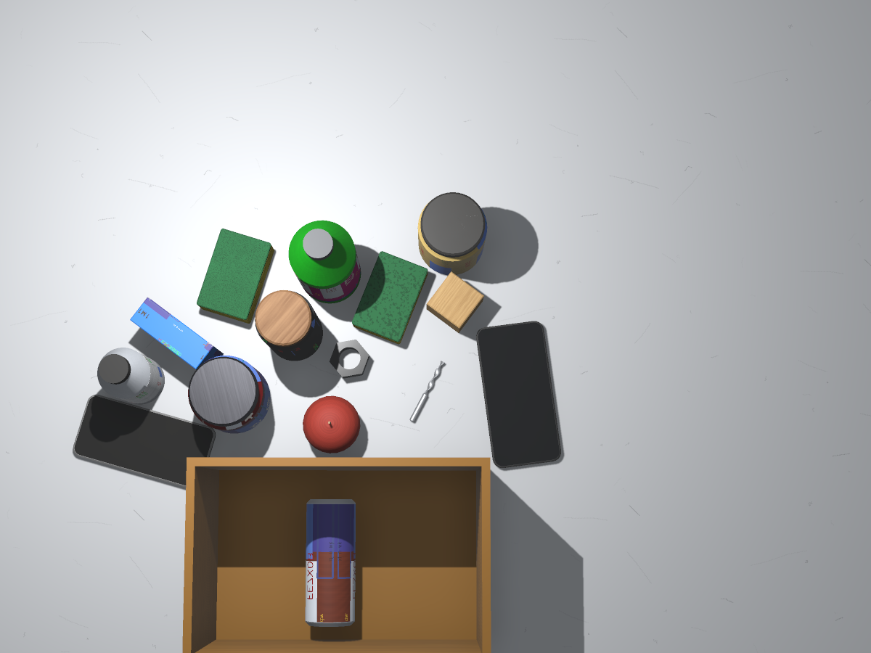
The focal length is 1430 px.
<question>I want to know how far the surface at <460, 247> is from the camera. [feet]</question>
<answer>4.9</answer>
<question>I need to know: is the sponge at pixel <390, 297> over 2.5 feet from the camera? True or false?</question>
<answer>True.</answer>
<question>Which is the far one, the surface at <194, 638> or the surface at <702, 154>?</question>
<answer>surface at <702, 154></answer>
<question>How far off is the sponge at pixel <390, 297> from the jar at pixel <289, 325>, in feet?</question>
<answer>0.5</answer>
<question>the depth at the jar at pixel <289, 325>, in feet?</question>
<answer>4.8</answer>
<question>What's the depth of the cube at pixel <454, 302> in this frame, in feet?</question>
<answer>5.1</answer>
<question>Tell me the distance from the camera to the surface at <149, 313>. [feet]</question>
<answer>5.0</answer>
